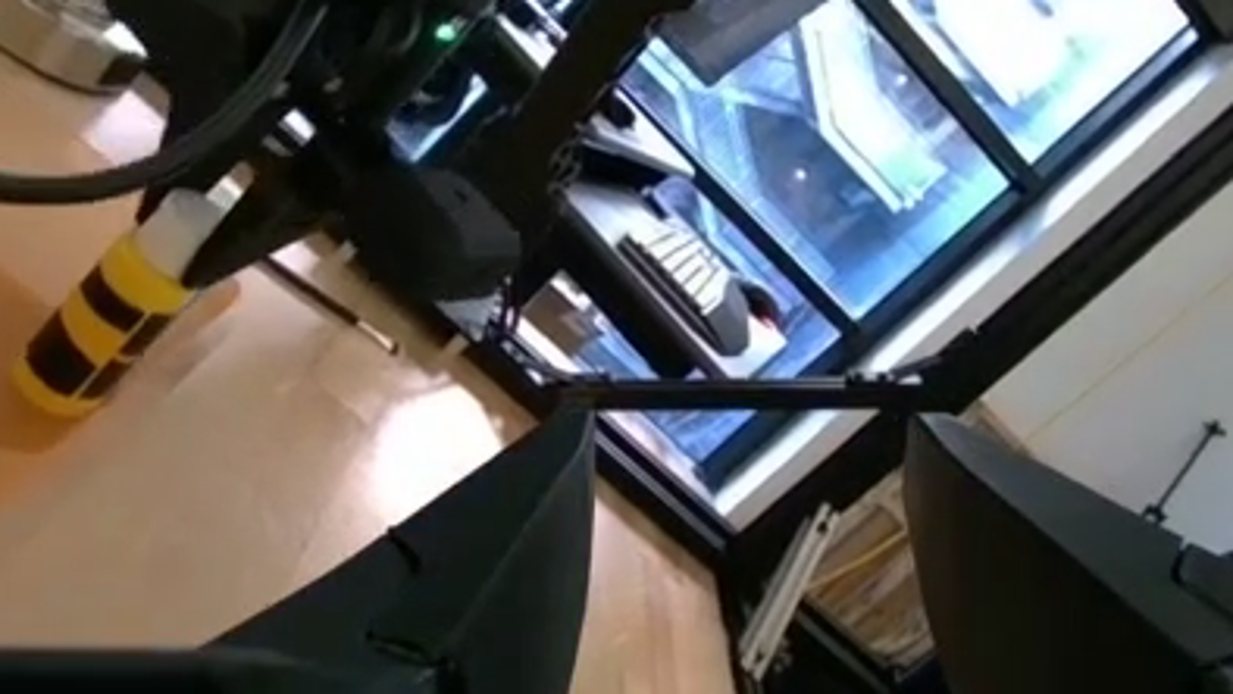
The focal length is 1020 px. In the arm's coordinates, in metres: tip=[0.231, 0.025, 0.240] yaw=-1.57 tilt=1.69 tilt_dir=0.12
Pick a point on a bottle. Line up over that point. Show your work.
Bottle: at (98, 317)
Going straight down, the gripper lands: below the image
Offset right in the image: about -0.119 m
Offset up in the image: about 0.256 m
Image right, in the arm's axes = (cos(yaw), sin(yaw)) = (cos(-1.57), sin(-1.57)) = (0.001, -1.000)
Image up, in the arm's axes = (-sin(yaw), cos(yaw)) = (1.000, 0.001)
Move = offset right * image right + offset up * image up = -0.119 * (0.001, -1.000) + 0.256 * (1.000, 0.001) = (0.256, 0.119) m
Goal = tip + move = (0.231, 0.025) + (0.256, 0.119) = (0.487, 0.144) m
Length of the move = sqrt(0.256^2 + 0.119^2) = 0.282 m
Already lined up (within 0.02 m)? 0.282 >= 0.02, so no
